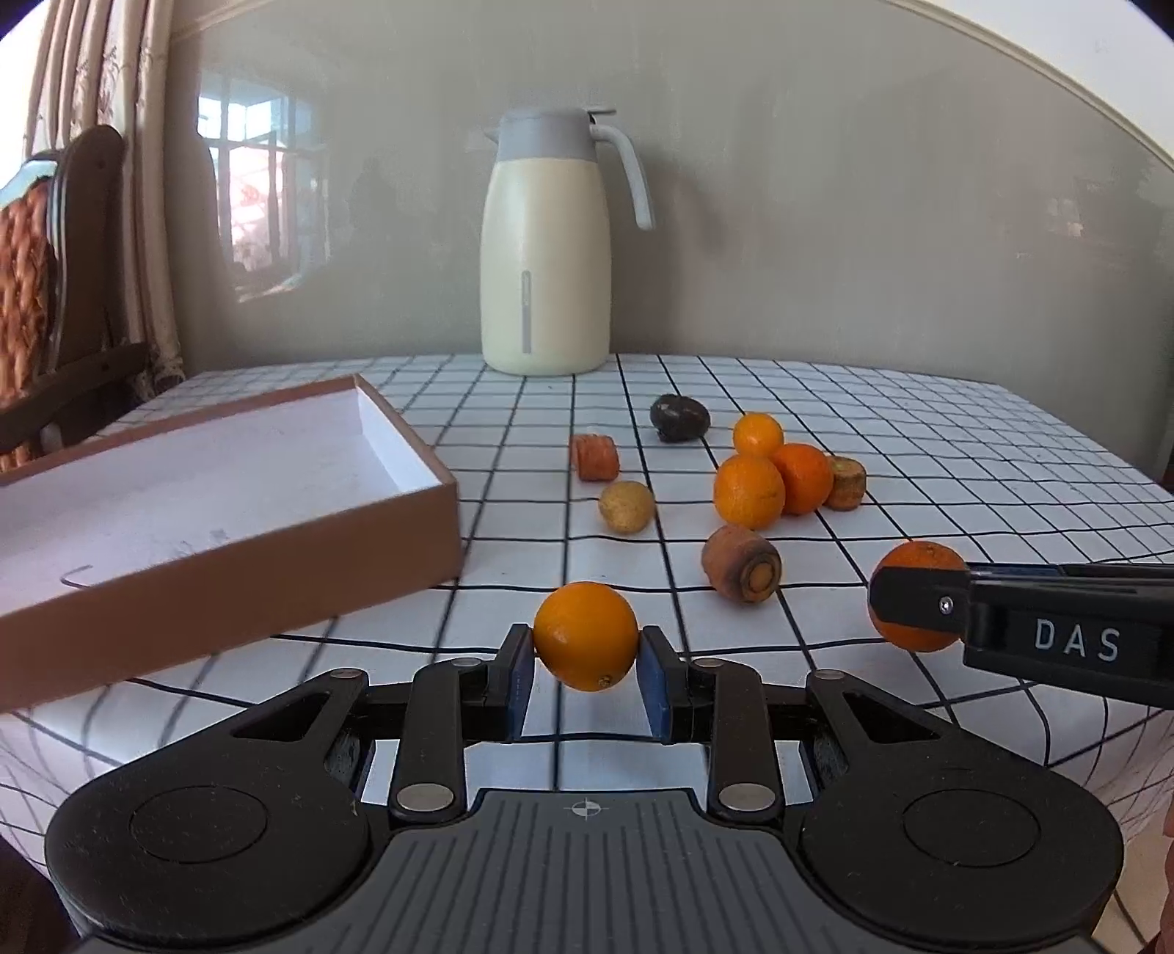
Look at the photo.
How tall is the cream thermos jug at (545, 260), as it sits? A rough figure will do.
25 centimetres
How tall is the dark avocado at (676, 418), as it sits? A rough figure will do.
3 centimetres
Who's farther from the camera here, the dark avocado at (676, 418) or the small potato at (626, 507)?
the dark avocado
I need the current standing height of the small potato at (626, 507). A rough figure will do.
2 centimetres
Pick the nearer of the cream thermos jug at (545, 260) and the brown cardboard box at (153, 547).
the brown cardboard box
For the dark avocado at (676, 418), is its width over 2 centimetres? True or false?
true
